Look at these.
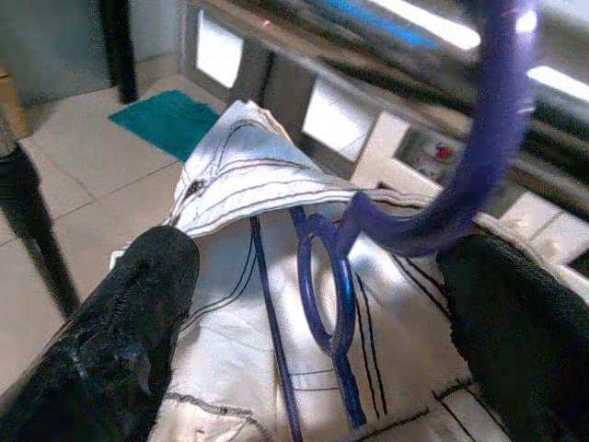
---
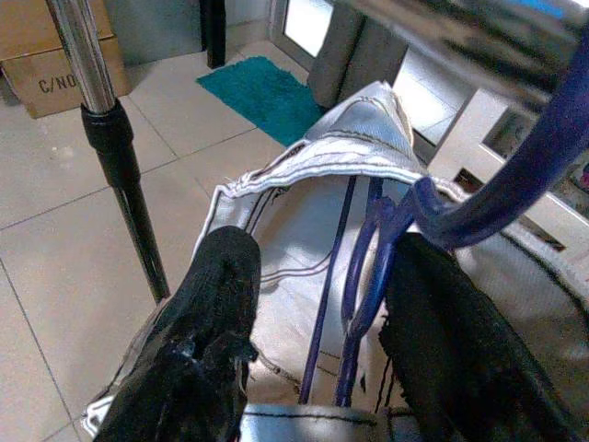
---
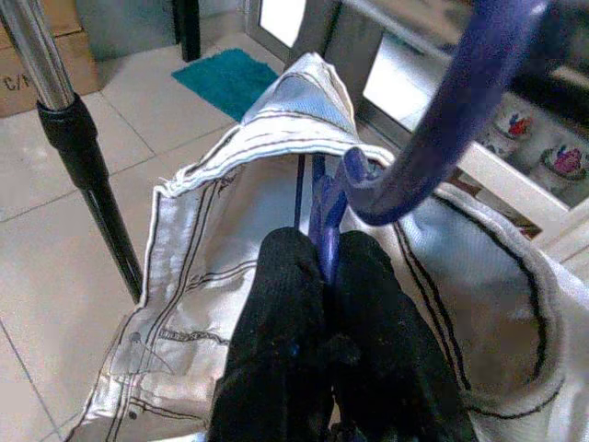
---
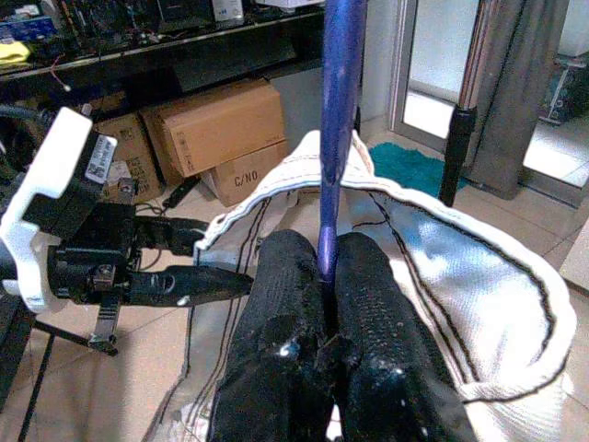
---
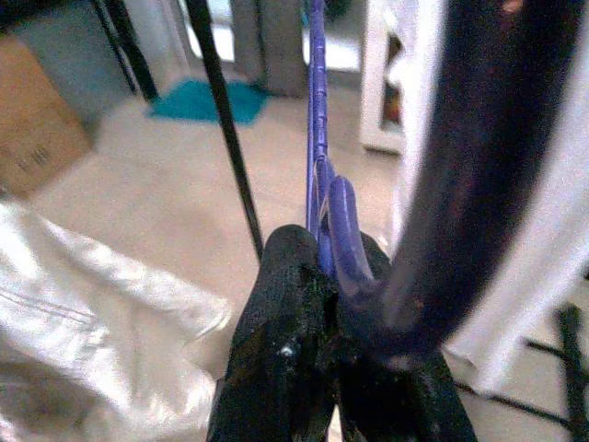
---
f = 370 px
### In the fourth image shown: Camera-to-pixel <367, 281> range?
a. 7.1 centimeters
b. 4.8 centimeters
a. 7.1 centimeters

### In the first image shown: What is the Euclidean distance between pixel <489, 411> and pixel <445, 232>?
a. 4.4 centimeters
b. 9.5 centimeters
a. 4.4 centimeters

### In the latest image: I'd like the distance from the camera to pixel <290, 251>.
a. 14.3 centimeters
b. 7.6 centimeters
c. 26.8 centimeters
b. 7.6 centimeters

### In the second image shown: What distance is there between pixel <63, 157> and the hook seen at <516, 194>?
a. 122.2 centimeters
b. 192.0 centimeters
a. 122.2 centimeters

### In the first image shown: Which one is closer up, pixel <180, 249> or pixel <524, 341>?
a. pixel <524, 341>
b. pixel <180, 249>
a. pixel <524, 341>

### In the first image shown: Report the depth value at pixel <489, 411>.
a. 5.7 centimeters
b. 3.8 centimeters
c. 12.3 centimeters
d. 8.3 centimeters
d. 8.3 centimeters

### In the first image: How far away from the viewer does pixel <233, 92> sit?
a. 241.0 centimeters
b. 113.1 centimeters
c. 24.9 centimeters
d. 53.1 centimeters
b. 113.1 centimeters

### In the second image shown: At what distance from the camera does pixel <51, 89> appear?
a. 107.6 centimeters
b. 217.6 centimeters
a. 107.6 centimeters

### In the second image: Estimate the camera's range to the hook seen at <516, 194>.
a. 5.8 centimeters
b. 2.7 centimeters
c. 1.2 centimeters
a. 5.8 centimeters

